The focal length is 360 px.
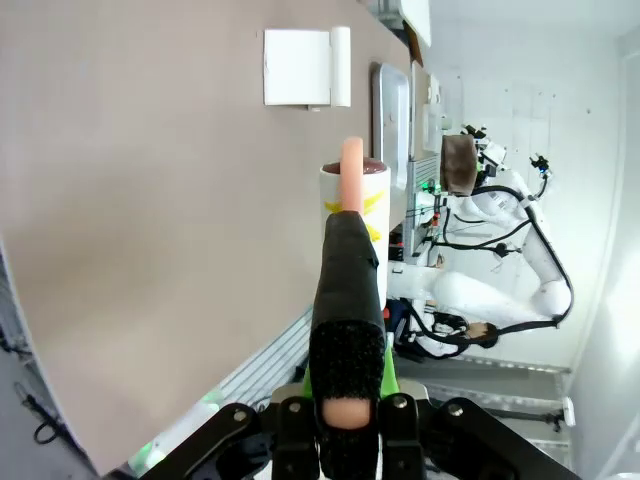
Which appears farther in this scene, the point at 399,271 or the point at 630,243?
the point at 630,243

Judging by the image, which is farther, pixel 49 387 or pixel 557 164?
pixel 557 164

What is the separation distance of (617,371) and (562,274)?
266.8cm

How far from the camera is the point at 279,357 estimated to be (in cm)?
83.9

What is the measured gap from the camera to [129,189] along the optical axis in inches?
11.10

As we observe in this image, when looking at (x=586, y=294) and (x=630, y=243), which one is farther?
(x=586, y=294)

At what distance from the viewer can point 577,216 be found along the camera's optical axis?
3.115m

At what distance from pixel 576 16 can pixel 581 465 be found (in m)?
4.532

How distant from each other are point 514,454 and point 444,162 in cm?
91.4

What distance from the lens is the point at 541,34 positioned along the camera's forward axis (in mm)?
2750

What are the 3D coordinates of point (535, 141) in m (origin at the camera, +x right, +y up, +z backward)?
(2.191, 1.058, -3.154)

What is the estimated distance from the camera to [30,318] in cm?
20.4

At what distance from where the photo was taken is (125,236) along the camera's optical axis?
0.285 meters

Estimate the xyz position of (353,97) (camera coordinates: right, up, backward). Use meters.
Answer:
(0.067, 0.303, -0.702)

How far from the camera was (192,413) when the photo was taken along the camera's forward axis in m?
0.544

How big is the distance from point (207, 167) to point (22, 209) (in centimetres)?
20.5

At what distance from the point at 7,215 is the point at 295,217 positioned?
411 millimetres

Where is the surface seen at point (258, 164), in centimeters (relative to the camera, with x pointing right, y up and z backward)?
(-7.9, 10.3, -44.9)

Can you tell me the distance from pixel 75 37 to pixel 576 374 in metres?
4.757

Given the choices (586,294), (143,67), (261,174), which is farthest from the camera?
(586,294)

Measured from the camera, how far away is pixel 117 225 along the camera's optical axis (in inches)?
10.82

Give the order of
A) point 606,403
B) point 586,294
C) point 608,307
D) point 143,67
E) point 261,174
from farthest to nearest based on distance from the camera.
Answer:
point 586,294 → point 608,307 → point 606,403 → point 261,174 → point 143,67

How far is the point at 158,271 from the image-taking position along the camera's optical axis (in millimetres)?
324
